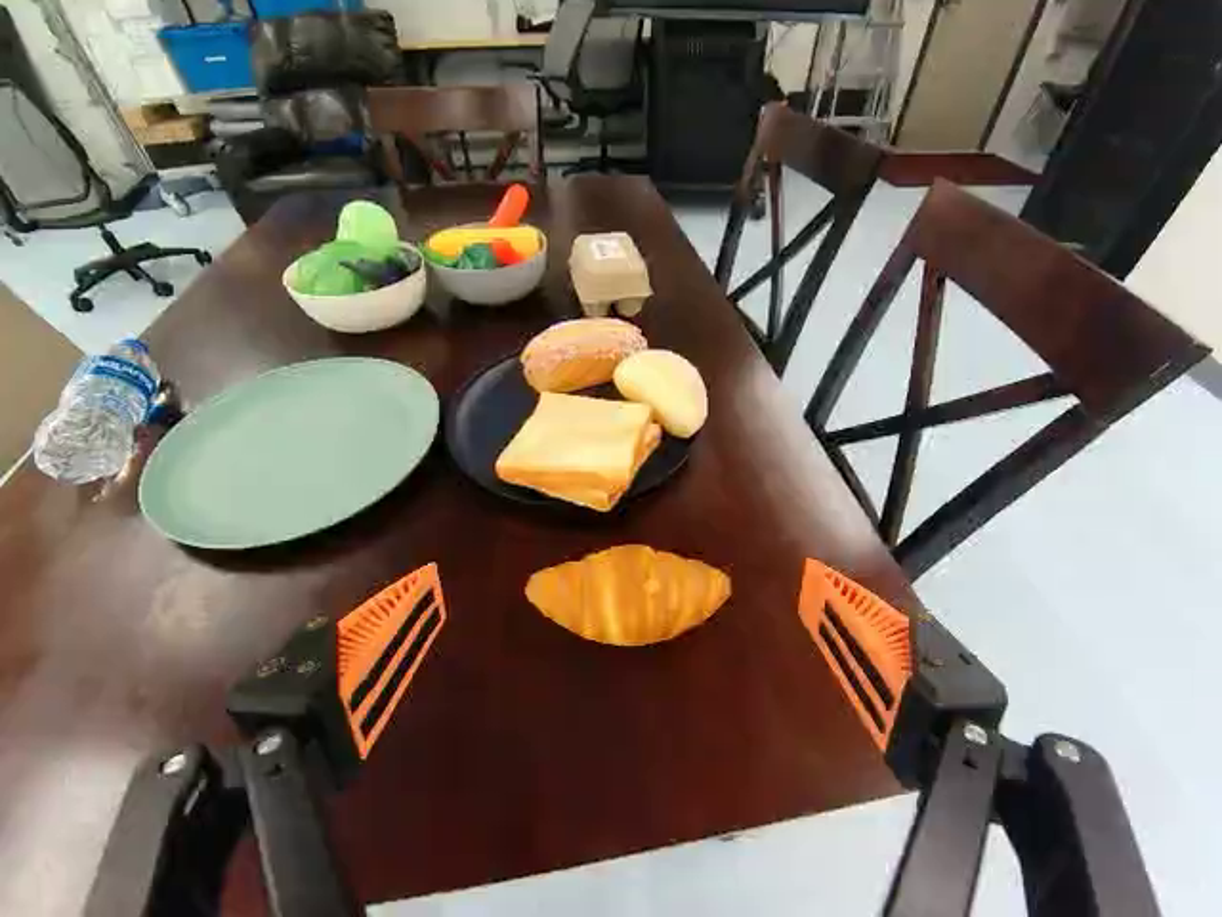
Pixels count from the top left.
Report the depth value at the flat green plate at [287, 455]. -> 42.4 centimetres.
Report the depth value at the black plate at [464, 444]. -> 43.4 centimetres.
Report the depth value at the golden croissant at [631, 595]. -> 29.7 centimetres.
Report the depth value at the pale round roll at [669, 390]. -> 42.8 centimetres.
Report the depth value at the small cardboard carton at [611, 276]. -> 57.7 centimetres.
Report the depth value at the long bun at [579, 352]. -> 46.7 centimetres.
